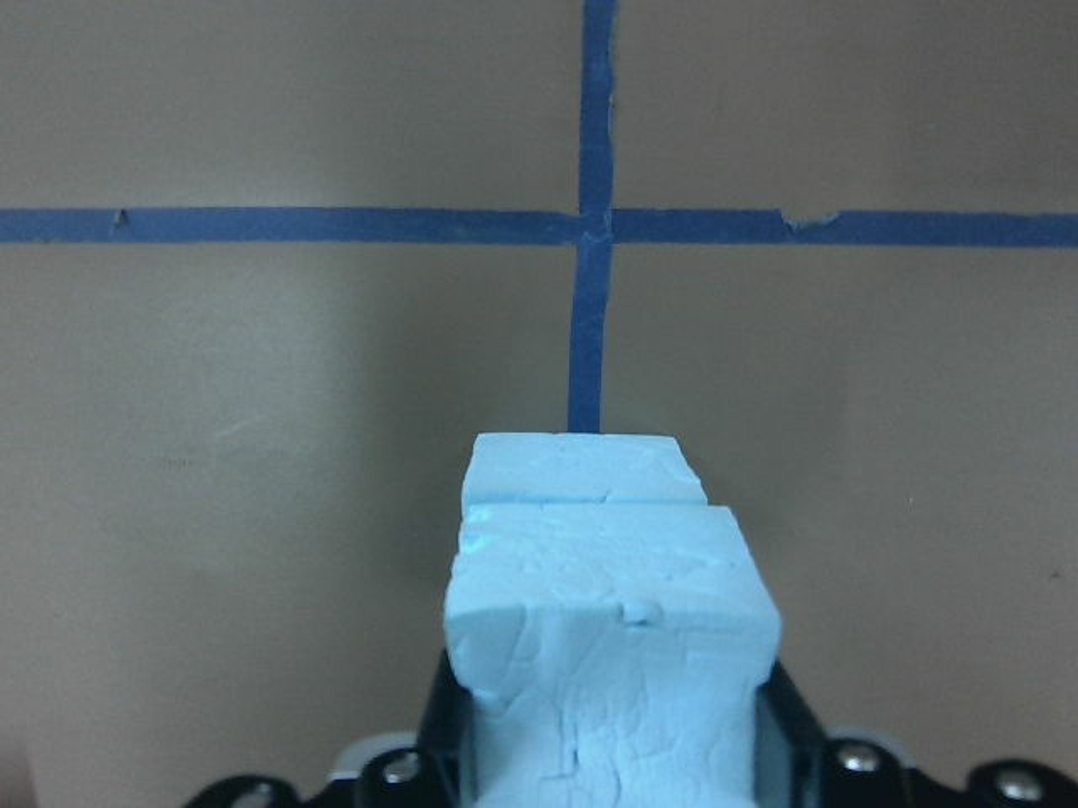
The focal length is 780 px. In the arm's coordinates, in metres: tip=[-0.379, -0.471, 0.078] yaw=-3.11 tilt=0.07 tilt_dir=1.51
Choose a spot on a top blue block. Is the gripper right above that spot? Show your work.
Top blue block: pixel (610, 647)
Spot straight below the gripper: (604, 686)
Offset right in the picture ≈ 0.000 m
Offset up in the picture ≈ 0.017 m
Picture right, in the arm's axes = (cos(yaw), sin(yaw)) = (cos(-3.11), sin(-3.11)) = (-1.000, -0.032)
Picture up, in the arm's axes = (-sin(yaw), cos(yaw)) = (0.032, -1.000)
Move = offset right × picture right + offset up × picture up = 0.000 × (-1.000, -0.032) + 0.017 × (0.032, -1.000) = (0.001, -0.017) m
Target = tip + move = (-0.379, -0.471) + (0.001, -0.017) = (-0.378, -0.488) m
Distance to move = √(0.001² + (-0.017)²) = 0.017 m
Lined up (within 0.02 m)? 0.017 < 0.02, so yes
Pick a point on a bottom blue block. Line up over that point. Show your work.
Bottom blue block: pixel (581, 470)
Spot straight below the gripper: (604, 686)
Offset right in the picture ≈ -0.002 m
Offset up in the picture ≈ 0.030 m
Picture right, in the arm's axes = (cos(yaw), sin(yaw)) = (cos(-3.11), sin(-3.11)) = (-1.000, -0.032)
Picture up, in the arm's axes = (-sin(yaw), cos(yaw)) = (0.032, -1.000)
Move = offset right × picture right + offset up × picture up = -0.002 × (-1.000, -0.032) + 0.030 × (0.032, -1.000) = (0.003, -0.030) m
Target = tip + move = (-0.379, -0.471) + (0.003, -0.030) = (-0.376, -0.501) m
Distance to move = √(0.003² + (-0.030)²) = 0.030 m
Lined up before moving (within 0.02 m)? 0.030 ≥ 0.02, so no
